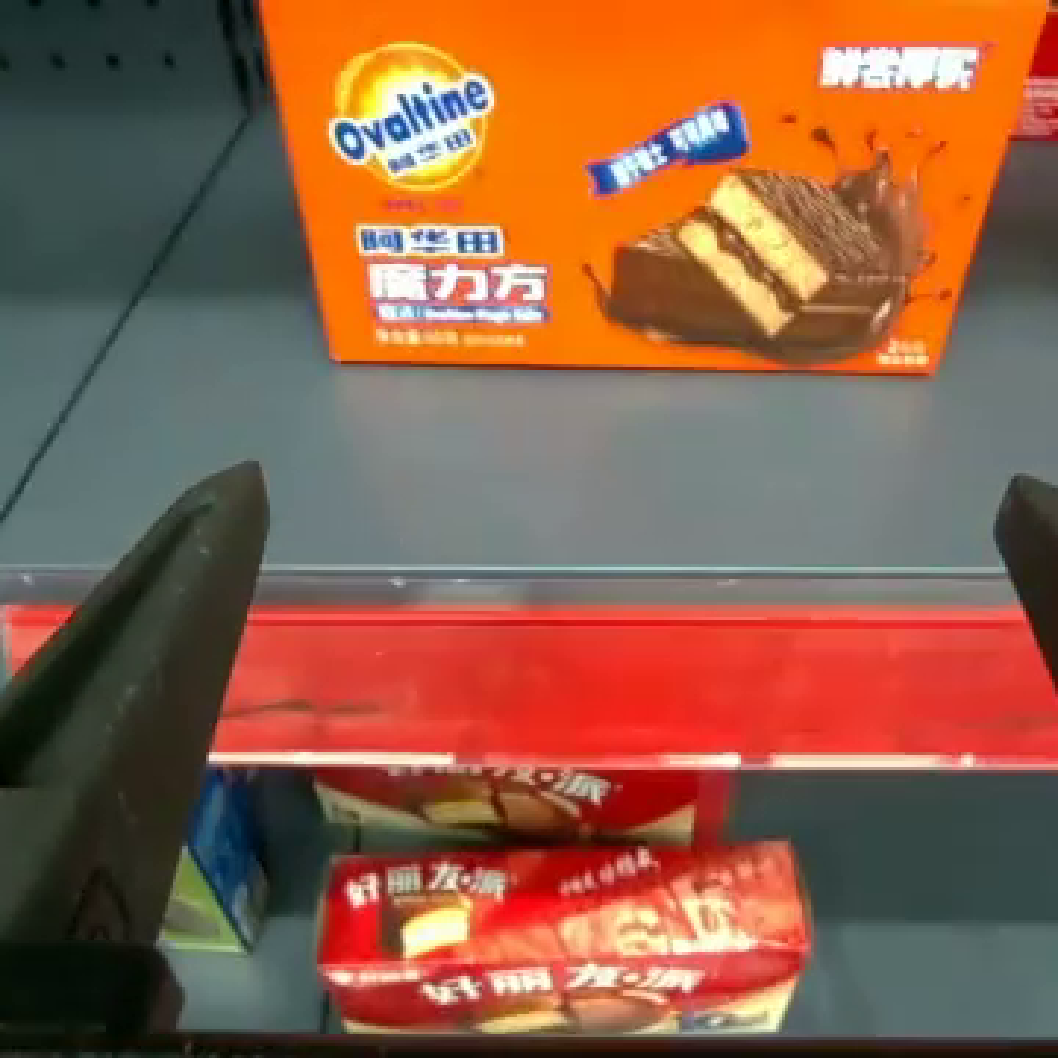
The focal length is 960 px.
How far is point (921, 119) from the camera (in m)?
0.23
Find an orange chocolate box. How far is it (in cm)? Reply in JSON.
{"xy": [571, 941], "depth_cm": 50.3}
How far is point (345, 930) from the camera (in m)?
0.51
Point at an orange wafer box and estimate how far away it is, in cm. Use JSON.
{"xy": [671, 186], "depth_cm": 25.3}
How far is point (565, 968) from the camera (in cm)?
49.9
